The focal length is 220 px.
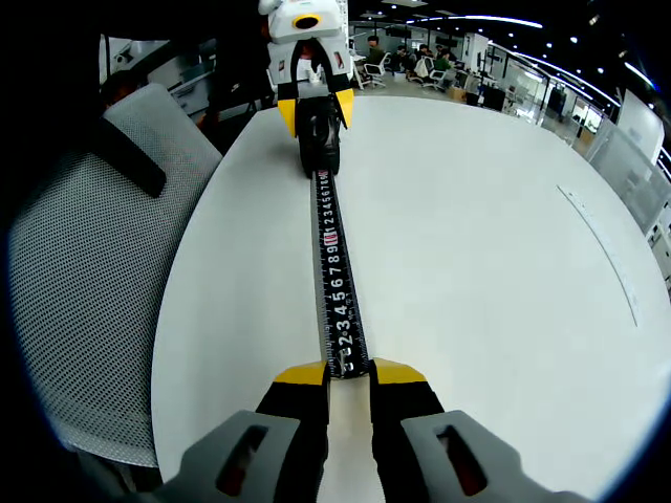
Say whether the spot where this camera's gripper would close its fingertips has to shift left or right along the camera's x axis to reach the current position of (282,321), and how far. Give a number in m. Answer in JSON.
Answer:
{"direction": "left", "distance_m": 0.047}

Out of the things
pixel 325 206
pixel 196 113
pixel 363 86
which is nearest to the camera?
pixel 325 206

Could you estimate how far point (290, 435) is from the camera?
50mm

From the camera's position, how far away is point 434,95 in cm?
304.2

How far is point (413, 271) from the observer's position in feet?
0.54

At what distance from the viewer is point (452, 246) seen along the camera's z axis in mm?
178

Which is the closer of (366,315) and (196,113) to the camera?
(366,315)

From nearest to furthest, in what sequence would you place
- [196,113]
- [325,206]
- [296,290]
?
[296,290]
[325,206]
[196,113]

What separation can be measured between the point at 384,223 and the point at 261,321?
0.429 ft

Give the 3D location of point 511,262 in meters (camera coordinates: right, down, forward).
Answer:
(0.155, 0.005, 0.164)

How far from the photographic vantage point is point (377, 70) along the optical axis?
9.781 feet

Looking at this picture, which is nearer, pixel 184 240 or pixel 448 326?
pixel 448 326

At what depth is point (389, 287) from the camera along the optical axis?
158 mm

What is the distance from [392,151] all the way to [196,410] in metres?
0.35

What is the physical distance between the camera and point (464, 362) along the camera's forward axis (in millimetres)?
121

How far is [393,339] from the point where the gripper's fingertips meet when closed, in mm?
31

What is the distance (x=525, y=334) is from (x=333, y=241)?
17.4cm

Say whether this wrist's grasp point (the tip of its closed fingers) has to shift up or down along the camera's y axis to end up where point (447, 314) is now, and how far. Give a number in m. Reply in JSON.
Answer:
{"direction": "up", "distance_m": 0.021}

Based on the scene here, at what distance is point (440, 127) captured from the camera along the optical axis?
349 mm

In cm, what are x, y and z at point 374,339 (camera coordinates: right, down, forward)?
(2.0, 5.3, 13.6)

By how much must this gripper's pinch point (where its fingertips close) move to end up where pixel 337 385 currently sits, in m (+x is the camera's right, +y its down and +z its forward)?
(-0.008, 0.013, -0.010)

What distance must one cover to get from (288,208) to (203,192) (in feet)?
0.48

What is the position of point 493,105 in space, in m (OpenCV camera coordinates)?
(2.992, -3.058, 2.905)

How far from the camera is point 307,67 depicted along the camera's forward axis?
87.3 cm

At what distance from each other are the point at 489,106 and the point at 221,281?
5092 millimetres

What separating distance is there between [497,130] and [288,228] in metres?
0.54
